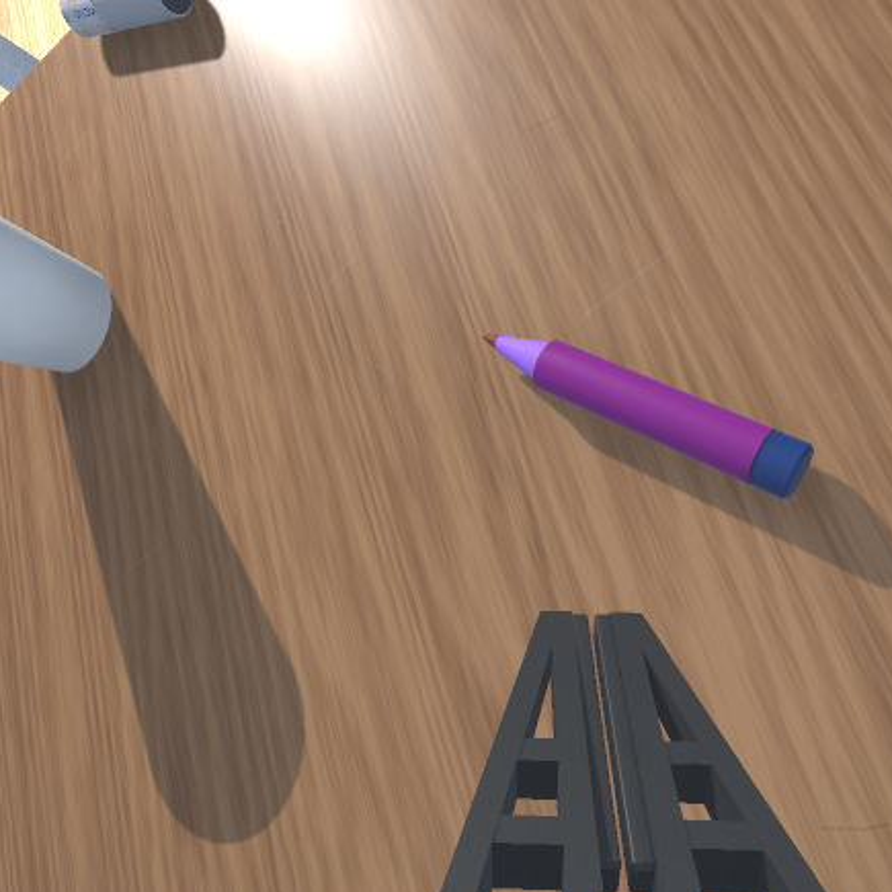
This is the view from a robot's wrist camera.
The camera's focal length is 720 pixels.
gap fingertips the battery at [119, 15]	38.2 centimetres
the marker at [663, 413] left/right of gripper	right
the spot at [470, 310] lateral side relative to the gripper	left
